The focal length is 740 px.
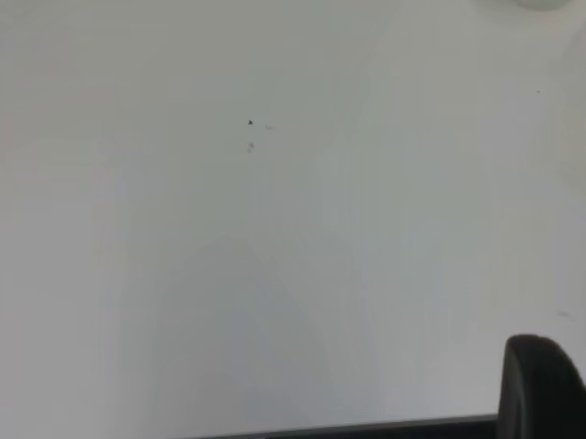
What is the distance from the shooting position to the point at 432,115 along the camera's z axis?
561mm

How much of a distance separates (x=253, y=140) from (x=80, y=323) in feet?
0.59

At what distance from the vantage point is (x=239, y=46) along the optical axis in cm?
60.3

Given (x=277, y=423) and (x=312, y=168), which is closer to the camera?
(x=277, y=423)

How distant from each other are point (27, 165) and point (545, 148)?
15.06 inches

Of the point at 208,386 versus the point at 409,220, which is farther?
the point at 409,220

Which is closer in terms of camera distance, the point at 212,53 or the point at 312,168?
the point at 312,168

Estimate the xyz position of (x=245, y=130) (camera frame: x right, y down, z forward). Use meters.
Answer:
(-0.036, -0.068, 0.566)

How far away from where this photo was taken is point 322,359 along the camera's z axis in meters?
0.48

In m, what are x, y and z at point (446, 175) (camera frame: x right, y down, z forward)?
(0.112, -0.032, 0.536)

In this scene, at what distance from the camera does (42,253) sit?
0.53 meters

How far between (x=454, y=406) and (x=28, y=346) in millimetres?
277

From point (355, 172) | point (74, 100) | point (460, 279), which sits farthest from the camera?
point (74, 100)

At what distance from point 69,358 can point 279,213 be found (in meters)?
0.17

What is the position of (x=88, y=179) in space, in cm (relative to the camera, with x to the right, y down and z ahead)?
(-14.9, -2.9, 55.3)

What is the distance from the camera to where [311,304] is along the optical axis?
497mm

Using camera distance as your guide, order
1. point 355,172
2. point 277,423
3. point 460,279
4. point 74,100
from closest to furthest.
1. point 277,423
2. point 460,279
3. point 355,172
4. point 74,100

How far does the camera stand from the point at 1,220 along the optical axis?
21.31 inches

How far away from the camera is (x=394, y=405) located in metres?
0.46

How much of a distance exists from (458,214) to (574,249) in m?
0.08

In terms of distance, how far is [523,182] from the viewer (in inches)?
20.85

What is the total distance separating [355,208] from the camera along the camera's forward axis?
1.733 ft

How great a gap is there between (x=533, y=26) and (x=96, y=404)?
1.430ft
